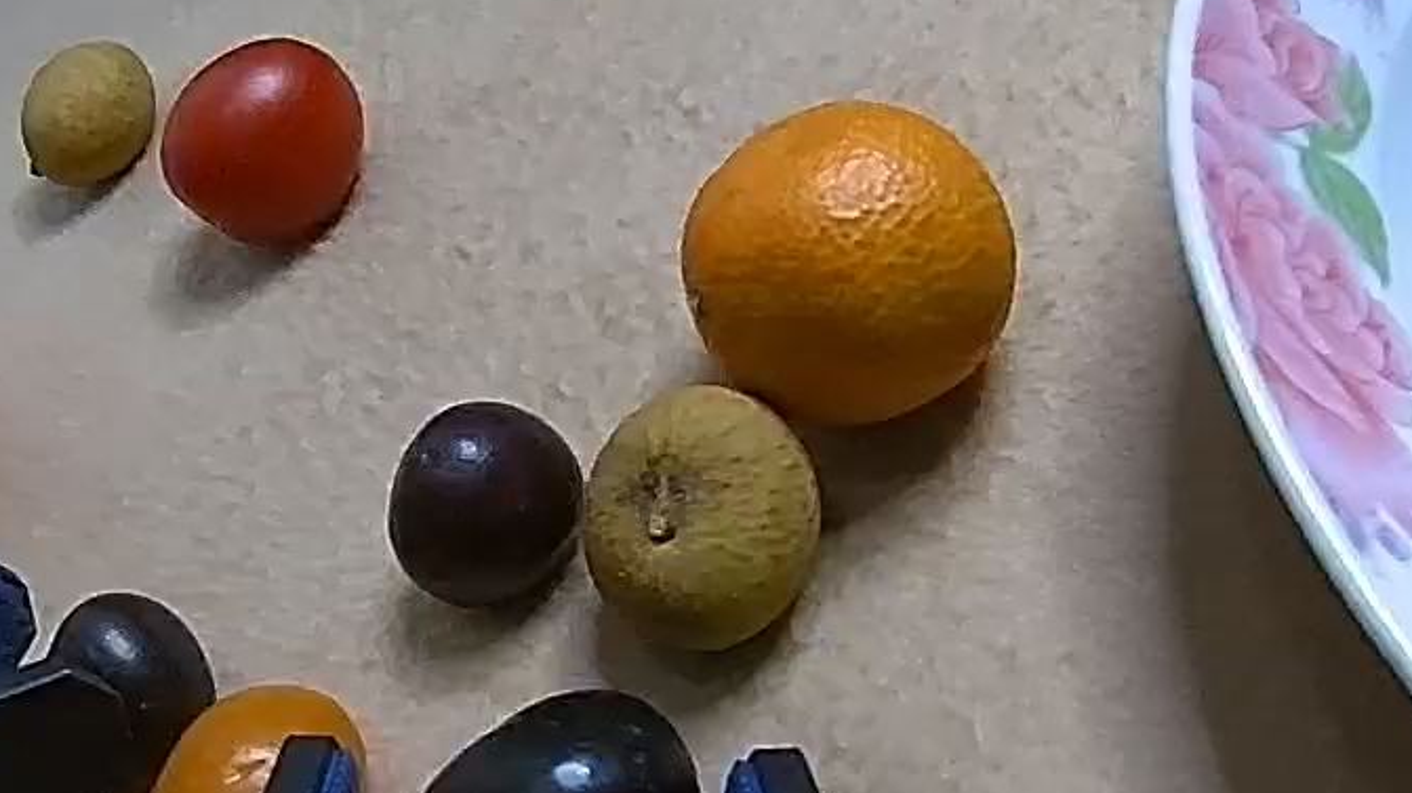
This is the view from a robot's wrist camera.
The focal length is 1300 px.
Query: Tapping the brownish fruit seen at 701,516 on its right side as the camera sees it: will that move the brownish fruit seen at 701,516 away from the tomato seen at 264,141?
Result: no
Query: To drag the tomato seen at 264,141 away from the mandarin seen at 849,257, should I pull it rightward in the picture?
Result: no
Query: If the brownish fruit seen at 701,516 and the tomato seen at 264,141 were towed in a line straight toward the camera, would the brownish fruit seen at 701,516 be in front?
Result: yes
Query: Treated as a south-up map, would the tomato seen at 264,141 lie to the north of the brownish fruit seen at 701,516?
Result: no
